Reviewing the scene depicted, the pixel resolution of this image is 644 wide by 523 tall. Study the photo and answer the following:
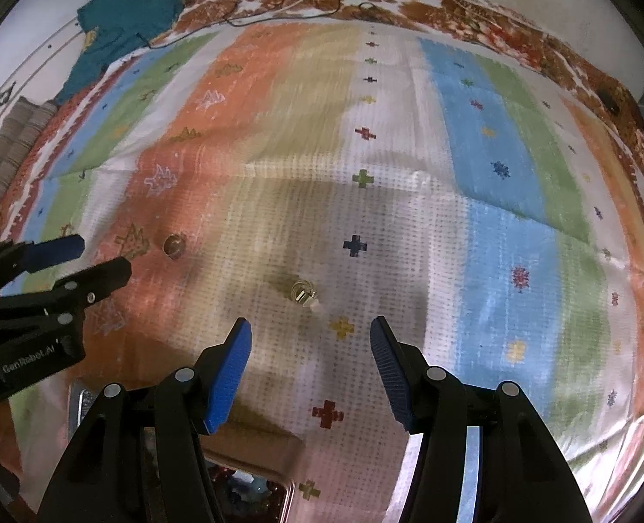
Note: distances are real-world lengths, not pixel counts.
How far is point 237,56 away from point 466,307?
0.431 metres

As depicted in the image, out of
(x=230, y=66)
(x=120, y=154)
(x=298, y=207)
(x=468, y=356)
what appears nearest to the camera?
(x=468, y=356)

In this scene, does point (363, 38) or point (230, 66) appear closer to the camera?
point (230, 66)

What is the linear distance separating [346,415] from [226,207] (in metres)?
0.177

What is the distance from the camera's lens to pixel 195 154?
212 mm

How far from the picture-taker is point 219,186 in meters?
0.207

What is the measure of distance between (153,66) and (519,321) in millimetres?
661

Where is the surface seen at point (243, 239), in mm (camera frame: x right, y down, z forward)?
(-58, -17, 189)

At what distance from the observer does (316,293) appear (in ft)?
0.567

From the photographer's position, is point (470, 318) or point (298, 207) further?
point (298, 207)

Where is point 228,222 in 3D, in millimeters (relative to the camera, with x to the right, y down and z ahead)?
(-72, -30, 195)

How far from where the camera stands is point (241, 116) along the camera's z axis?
0.238 m

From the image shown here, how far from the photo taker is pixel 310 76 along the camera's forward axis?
0.857 ft

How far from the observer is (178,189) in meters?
0.208

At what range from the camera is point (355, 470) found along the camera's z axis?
0.413ft

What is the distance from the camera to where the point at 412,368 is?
0.082 meters

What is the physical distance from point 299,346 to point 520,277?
0.589 feet
